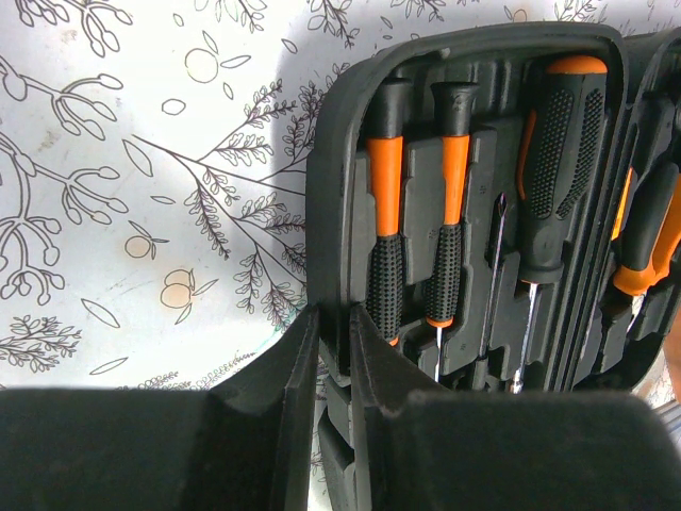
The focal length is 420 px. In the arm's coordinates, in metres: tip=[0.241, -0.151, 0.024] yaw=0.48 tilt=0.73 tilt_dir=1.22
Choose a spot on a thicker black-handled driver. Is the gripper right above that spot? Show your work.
Thicker black-handled driver: at (384, 119)
Spot straight below the gripper: (311, 295)
Gap right in the picture ≈ 0.012 m
Gap up in the picture ≈ 0.066 m
Picture right, in the arm's axes = (cos(yaw), sin(yaw)) = (cos(0.48), sin(0.48)) = (0.887, 0.462)
Picture up, in the arm's axes = (-sin(yaw), cos(yaw)) = (-0.462, 0.887)
Move = gap right · picture right + gap up · picture up = 0.012 · (0.887, 0.462) + 0.066 · (-0.462, 0.887) = (-0.020, 0.064) m
New position = tip + move = (0.241, -0.151) + (-0.020, 0.064) = (0.221, -0.087) m
Length of the move = √((-0.020)² + 0.064²) = 0.067 m
Lined up (within 0.02 m)? 0.067 ≥ 0.02, so no
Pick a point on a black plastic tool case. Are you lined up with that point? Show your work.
Black plastic tool case: at (582, 348)
Spot straight below the gripper: (311, 295)
Gap right in the picture ≈ 0.168 m
Gap up in the picture ≈ -0.072 m
Picture right, in the arm's axes = (cos(yaw), sin(yaw)) = (cos(0.48), sin(0.48)) = (0.887, 0.462)
Picture up, in the arm's axes = (-sin(yaw), cos(yaw)) = (-0.462, 0.887)
Move = gap right · picture right + gap up · picture up = 0.168 · (0.887, 0.462) + (-0.072) · (-0.462, 0.887) = (0.182, 0.014) m
New position = tip + move = (0.241, -0.151) + (0.182, 0.014) = (0.423, -0.137) m
Length of the move = √(0.182² + 0.014²) = 0.183 m
Lined up (within 0.02 m)? 0.183 ≥ 0.02, so no
